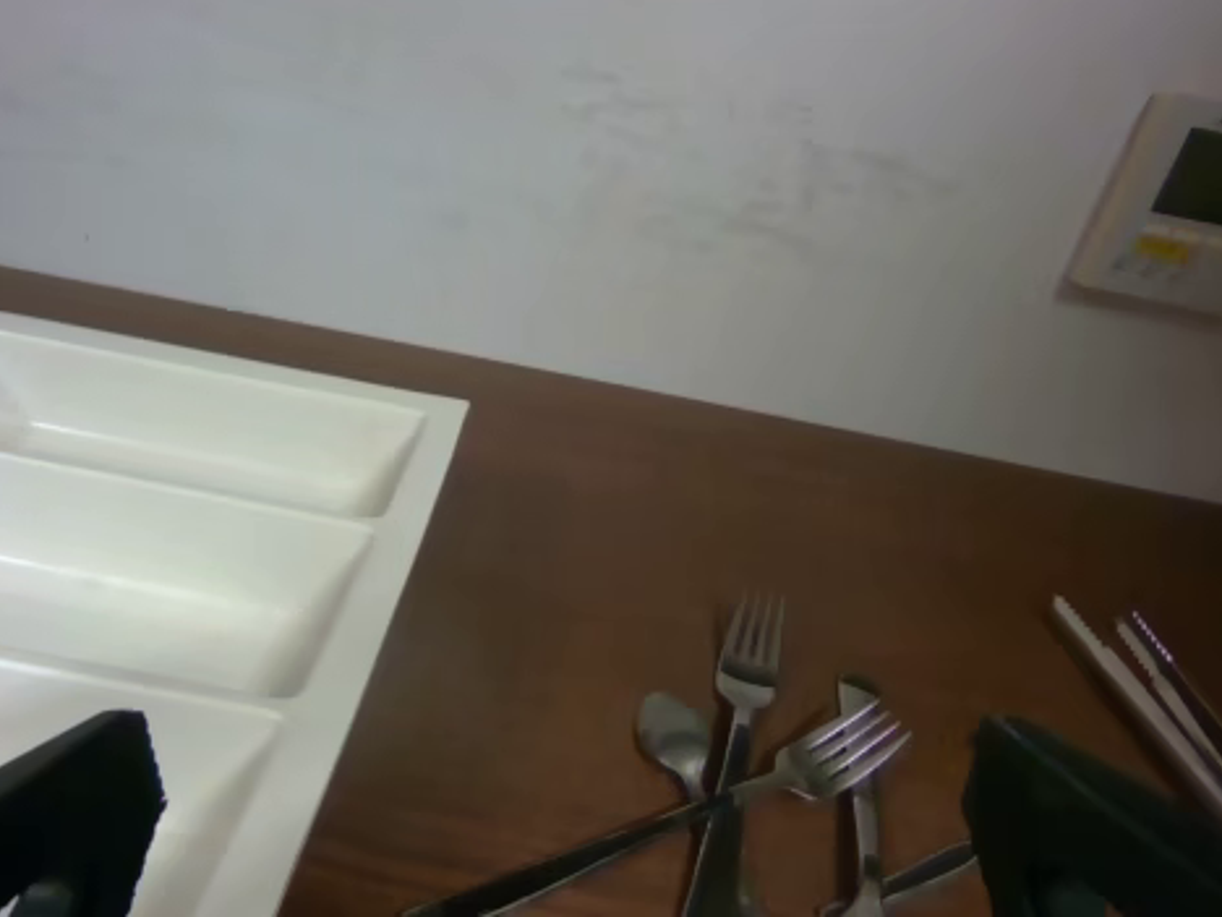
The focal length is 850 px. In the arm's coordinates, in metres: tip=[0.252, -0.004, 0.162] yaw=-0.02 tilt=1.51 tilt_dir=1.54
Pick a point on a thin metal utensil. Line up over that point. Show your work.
Thin metal utensil: at (842, 751)
Spot straight below the gripper: below the image
Gap right in the image ≈ 0.150 m
Gap up in the image ≈ 0.176 m
Image right, in the arm's axes = (cos(yaw), sin(yaw)) = (cos(-0.02), sin(-0.02)) = (1.000, -0.020)
Image up, in the arm's axes = (-sin(yaw), cos(yaw)) = (0.020, 1.000)
Move = gap right × image right + gap up × image up = 0.150 × (1.000, -0.020) + 0.176 × (0.020, 1.000) = (0.154, 0.173) m
Target = tip + move = (0.252, -0.004) + (0.154, 0.173) = (0.406, 0.169) m
Distance to move = √(0.154² + 0.173²) = 0.232 m
Lined up before the move (within 0.02 m)? 0.232 ≥ 0.02, so no
